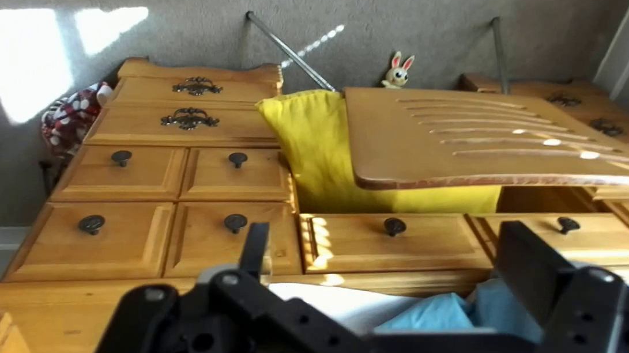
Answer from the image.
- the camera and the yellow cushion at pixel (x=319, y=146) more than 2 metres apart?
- no
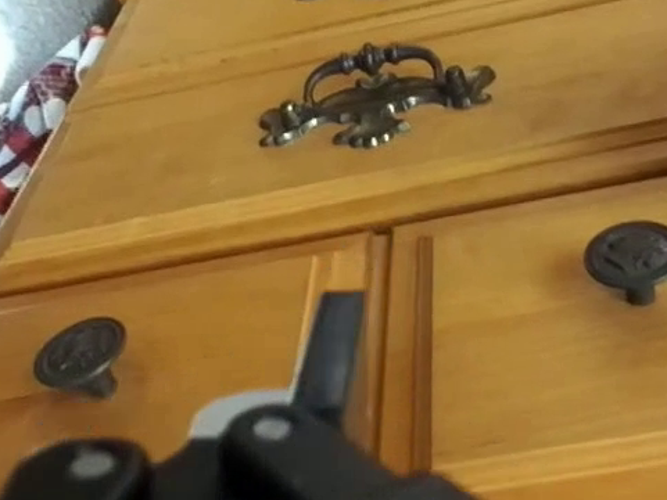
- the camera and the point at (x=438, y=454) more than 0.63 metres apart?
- no
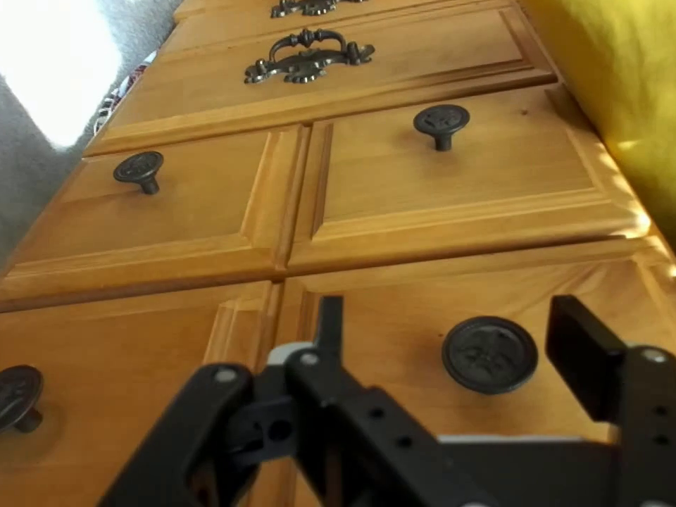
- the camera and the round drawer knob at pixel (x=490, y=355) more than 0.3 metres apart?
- no
